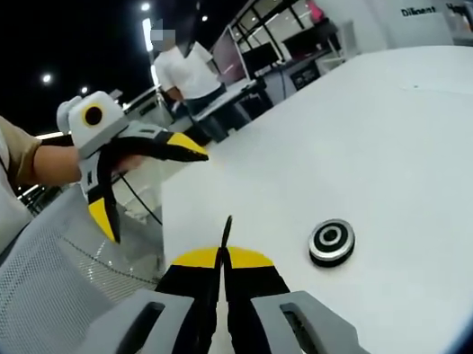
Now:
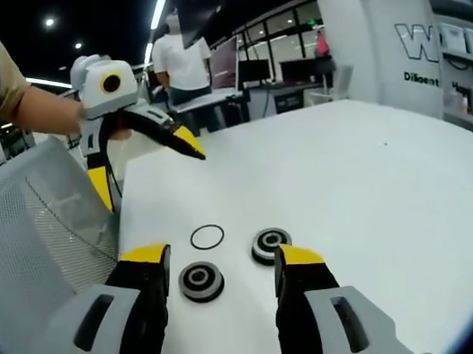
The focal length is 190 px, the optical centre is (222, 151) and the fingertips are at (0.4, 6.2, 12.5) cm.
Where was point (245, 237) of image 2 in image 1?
[299, 240]
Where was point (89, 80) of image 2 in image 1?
[71, 121]
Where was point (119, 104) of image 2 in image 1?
[110, 134]
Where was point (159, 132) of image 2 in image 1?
[156, 147]
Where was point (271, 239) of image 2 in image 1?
[329, 235]
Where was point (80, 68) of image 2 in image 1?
[62, 113]
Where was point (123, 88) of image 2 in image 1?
[108, 117]
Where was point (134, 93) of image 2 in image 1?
[122, 118]
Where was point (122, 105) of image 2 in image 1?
[114, 133]
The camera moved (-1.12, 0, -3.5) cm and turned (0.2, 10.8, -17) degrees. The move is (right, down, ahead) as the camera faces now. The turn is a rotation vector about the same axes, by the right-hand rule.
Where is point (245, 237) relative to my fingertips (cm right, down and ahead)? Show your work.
In image 1: (299, 240)
Lens distortion: too large to triangulate
Depth ≈ 21.3 cm
Right of the camera ≈ 2.7 cm
Down from the camera ≈ 10.4 cm
From the fingertips = (right, down, depth) − fingertips = (2.7, 10.4, 21.3) − (0.4, 6.2, 12.5) = (2.3, 4.2, 8.8) cm
Would the fingertips close on that exact spot? no
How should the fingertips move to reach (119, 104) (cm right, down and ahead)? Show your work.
In image 1: (110, 134)
Lens distortion: too large to triangulate
Depth ≈ 21.7 cm
Right of the camera ≈ -13.5 cm
Down from the camera ≈ -6.1 cm
From the fingertips = (right, down, depth) − fingertips = (-13.5, -6.1, 21.7) − (0.4, 6.2, 12.5) = (-13.9, -12.3, 9.2) cm
Would the fingertips close on that exact spot? no
